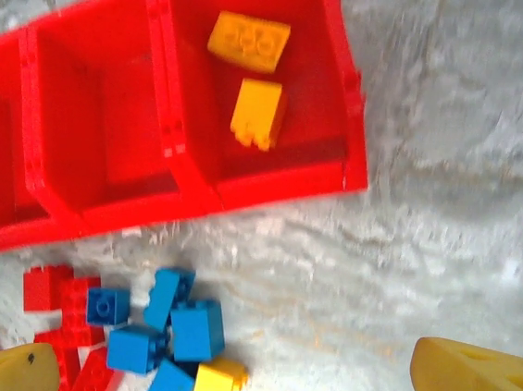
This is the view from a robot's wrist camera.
In a horizontally flipped copy of this photo, which side would the blue brick at pixel (138, 347) be on compared with the yellow-orange lego at pixel (249, 42), left or right?
1) left
2) right
2

If someone at the camera is told to take the rightmost of the two, which do they pick, the blue brick at pixel (138, 347) or the yellow-orange lego at pixel (249, 42)?
1) the blue brick
2) the yellow-orange lego
2

